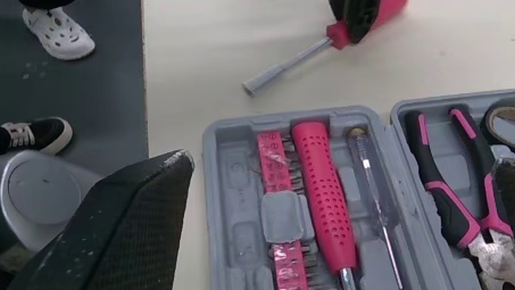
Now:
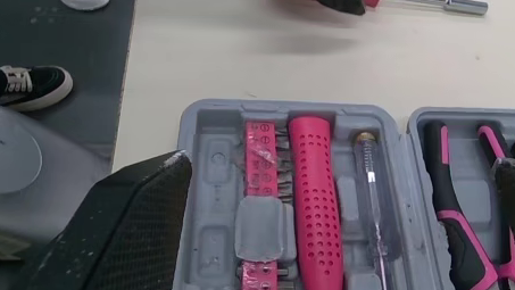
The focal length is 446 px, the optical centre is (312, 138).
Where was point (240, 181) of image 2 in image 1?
[259, 183]
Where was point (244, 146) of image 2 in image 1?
[258, 153]
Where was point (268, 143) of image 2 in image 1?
[277, 148]
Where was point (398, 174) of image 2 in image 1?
[388, 158]
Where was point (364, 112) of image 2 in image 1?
[352, 111]
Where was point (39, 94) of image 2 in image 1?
[42, 145]
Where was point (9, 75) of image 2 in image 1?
[11, 131]
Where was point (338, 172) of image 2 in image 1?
[338, 164]
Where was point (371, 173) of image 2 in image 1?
[365, 160]
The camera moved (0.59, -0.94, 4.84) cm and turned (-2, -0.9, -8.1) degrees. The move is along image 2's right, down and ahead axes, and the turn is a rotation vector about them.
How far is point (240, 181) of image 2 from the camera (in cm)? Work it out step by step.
Match in image 1: (259, 183)
Lens distortion: small
With the camera's turn undone = (259, 183) rotated by (2, 0.9, 8.1) degrees = (262, 160)
Disparity in x = 262 - 240 = 22 px
Pixels from centre = 262 - 312 = -50 px
Depth = (focal length * move right - pixels from centre * move ahead) / disparity = (446 * 0.59 - (-50) * 4.84) / 22 = (263.14 - (-242)) / 22 = 505.14 / 22 = 23.0 cm
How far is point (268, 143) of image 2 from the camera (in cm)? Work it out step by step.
Match in image 1: (277, 148)
Lens distortion: small
With the camera's turn undone = (277, 148) rotated by (2, 0.9, 8.1) degrees = (284, 128)
Disparity in x = 284 - 268 = 16 px
Pixels from centre = 284 - 312 = -28 px
Depth = (focal length * move right - pixels from centre * move ahead) / disparity = (446 * 0.59 - (-28) * 4.84) / 16 = (263.14 - (-135.52)) / 16 = 398.66 / 16 = 24.9 cm
